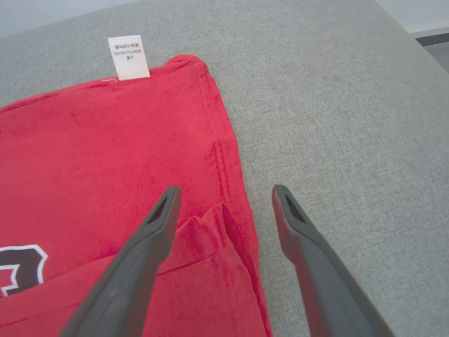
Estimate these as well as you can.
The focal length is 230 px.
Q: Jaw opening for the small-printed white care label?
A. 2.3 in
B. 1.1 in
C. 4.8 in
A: B
